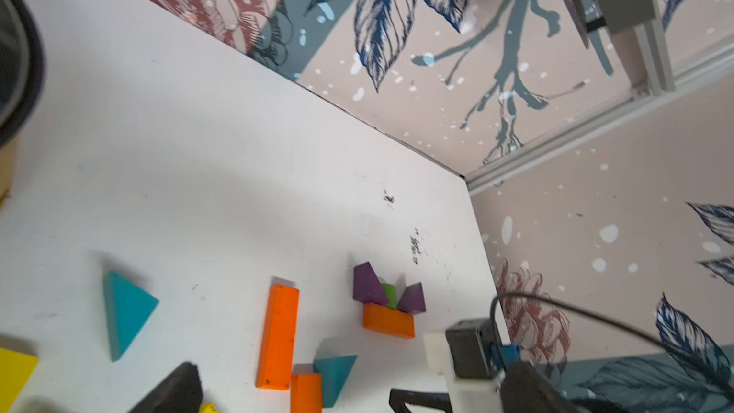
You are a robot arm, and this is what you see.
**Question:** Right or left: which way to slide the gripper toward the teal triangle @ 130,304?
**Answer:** left

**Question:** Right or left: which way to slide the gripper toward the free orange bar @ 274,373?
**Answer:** left

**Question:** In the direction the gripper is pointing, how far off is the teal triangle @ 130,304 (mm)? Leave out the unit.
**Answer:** 111

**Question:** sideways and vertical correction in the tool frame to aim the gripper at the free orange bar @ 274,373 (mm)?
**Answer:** left 70, down 185

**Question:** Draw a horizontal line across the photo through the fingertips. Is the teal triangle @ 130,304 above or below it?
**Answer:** above

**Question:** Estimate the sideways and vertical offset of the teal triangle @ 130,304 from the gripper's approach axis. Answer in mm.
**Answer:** left 158, down 83

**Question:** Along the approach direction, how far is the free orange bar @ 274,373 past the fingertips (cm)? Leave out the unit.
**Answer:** 13.3

